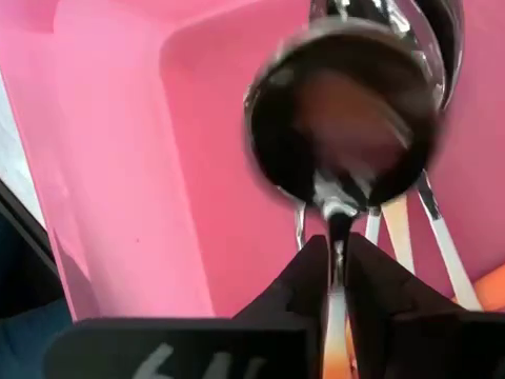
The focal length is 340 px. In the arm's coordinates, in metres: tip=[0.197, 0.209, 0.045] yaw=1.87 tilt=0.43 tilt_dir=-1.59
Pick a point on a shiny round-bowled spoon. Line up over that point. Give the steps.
Shiny round-bowled spoon: pixel (341, 125)
Where the gripper would land: (357, 216)
Gap right in the image: about 0.009 m, ignoring height (the point only appears left of the landing spot because of the viewpoint)
Gap up in the image: about 0.040 m
Image right, in the arm's axes = (cos(yaw), sin(yaw)) = (cos(1.87), sin(1.87)) = (-0.295, 0.956)
Image up, in the arm's axes = (-sin(yaw), cos(yaw)) = (-0.956, -0.295)
Move = gap right * image right + gap up * image up = 0.009 * (-0.295, 0.956) + 0.040 * (-0.956, -0.295) = (-0.041, -0.003) m
Target = tip + move = (0.197, 0.209) + (-0.041, -0.003) = (0.156, 0.206) m
Length of the move = sqrt((-0.041)^2 + (-0.003)^2) = 0.041 m
Lined up before moving (within 0.02 m)? 0.041 >= 0.02, so no
